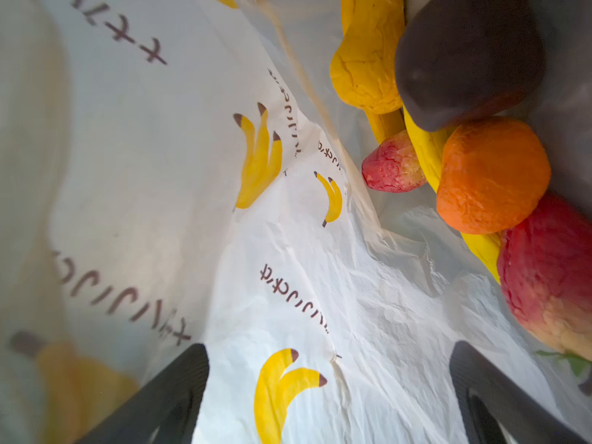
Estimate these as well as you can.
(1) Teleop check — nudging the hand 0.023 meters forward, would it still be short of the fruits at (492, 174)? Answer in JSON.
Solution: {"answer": true}
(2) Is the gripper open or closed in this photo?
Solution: The gripper is open.
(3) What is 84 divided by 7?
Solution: 12
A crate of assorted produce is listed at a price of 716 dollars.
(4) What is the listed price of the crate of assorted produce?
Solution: 716 dollars
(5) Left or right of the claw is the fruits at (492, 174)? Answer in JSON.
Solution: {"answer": "right"}
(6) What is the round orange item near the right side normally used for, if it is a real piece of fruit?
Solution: It is normally eaten as food or squeezed for juice.
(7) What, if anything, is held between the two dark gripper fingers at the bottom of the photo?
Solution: Nothing
